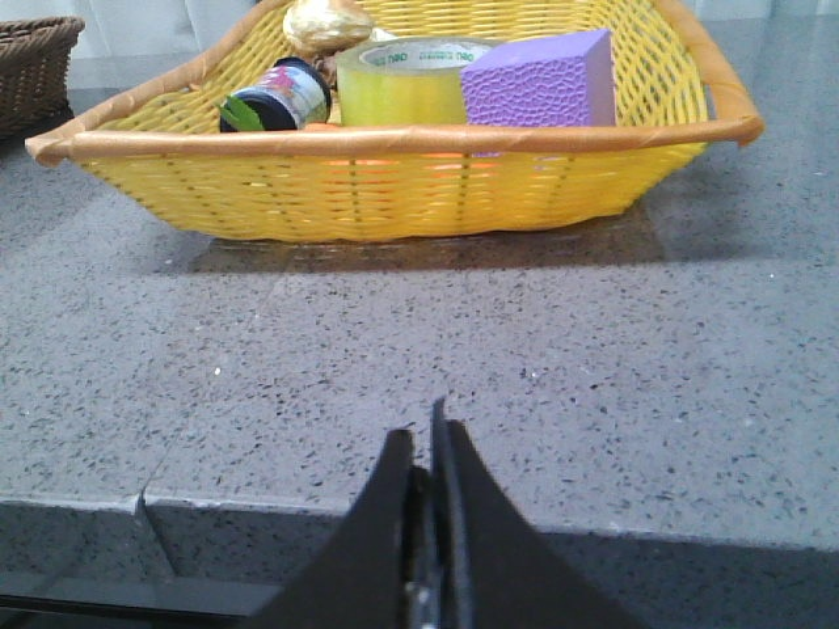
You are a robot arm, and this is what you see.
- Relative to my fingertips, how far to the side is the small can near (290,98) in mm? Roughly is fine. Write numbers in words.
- Seventy-seven millimetres to the left
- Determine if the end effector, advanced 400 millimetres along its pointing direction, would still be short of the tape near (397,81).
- No
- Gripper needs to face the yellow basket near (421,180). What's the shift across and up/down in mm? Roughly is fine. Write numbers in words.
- Two millimetres to the left / twenty-four millimetres up
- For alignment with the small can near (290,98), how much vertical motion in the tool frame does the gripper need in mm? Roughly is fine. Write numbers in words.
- Forty-eight millimetres up
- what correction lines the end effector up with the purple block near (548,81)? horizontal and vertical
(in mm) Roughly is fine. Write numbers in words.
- Fifty-three millimetres to the right / sixty-one millimetres up
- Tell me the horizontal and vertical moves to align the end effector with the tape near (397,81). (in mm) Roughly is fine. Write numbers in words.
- Fourteen millimetres to the left / fifty-eight millimetres up
